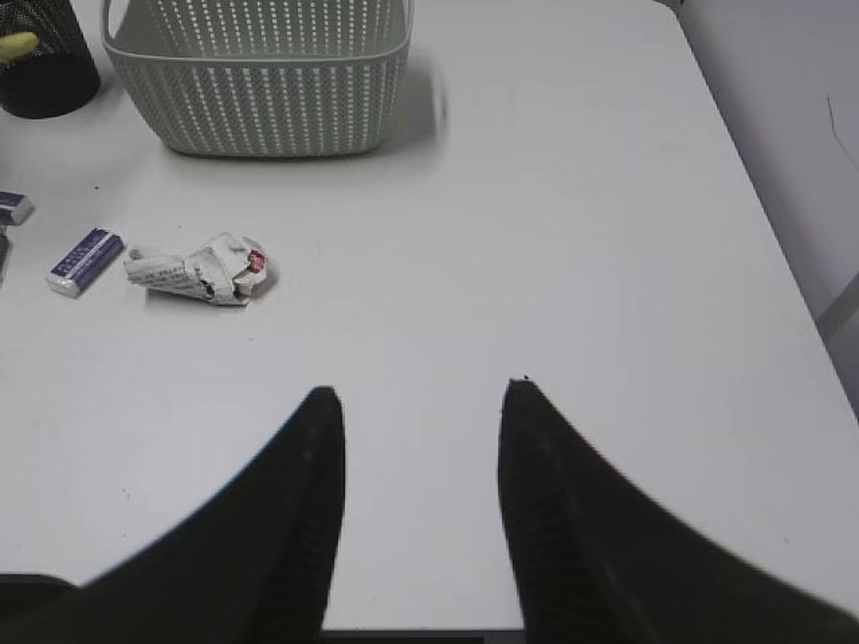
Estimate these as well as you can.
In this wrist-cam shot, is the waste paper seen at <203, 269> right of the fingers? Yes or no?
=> No.
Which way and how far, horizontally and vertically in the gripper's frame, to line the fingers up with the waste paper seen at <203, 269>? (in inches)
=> 5.1 inches left, 3.1 inches down.
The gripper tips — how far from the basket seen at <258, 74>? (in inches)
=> 14.5 inches.
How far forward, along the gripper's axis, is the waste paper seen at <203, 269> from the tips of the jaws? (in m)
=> 0.279 meters.
